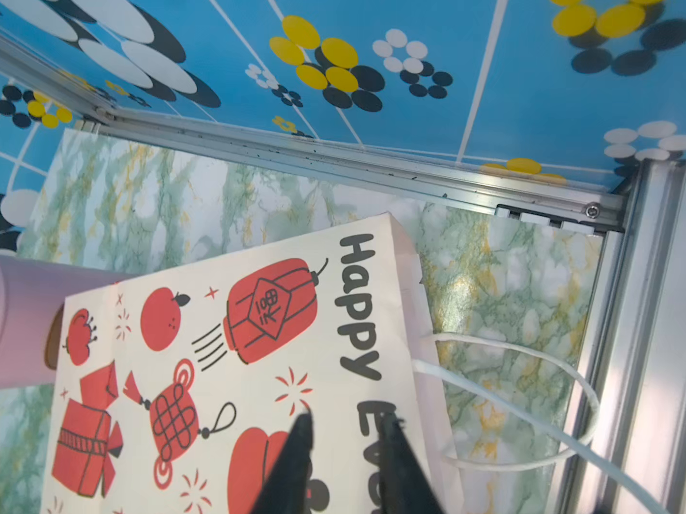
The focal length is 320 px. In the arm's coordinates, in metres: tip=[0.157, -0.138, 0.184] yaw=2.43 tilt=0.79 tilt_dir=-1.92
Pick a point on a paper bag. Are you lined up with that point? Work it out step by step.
Paper bag: at (206, 365)
Where the gripper would land if it went straight down: (340, 429)
Offset right in the image ≈ -0.104 m
Offset up in the image ≈ 0.011 m
Image right, in the arm's axes = (cos(yaw), sin(yaw)) = (cos(2.43), sin(2.43)) = (-0.757, 0.653)
Image up, in the arm's axes = (-sin(yaw), cos(yaw)) = (-0.653, -0.757)
Move = offset right × image right + offset up × image up = -0.104 × (-0.757, 0.653) + 0.011 × (-0.653, -0.757) = (0.072, -0.076) m
Target = tip + move = (0.157, -0.138) + (0.072, -0.076) = (0.229, -0.214) m
Distance to move = √(0.072² + (-0.076)²) = 0.105 m
Lined up (within 0.02 m)? 0.105 ≥ 0.02, so no
